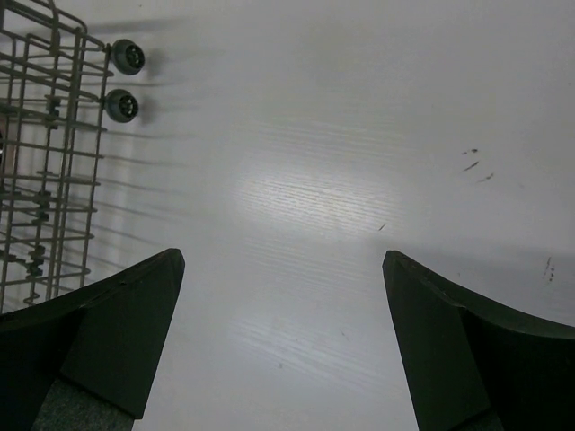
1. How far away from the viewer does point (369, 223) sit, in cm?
29.2 centimetres
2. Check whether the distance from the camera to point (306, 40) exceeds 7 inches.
Yes
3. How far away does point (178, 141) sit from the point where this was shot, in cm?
38.2 centimetres
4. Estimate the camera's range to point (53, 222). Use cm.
46.5 centimetres
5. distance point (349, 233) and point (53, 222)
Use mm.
404 millimetres
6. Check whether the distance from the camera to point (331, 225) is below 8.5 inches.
No
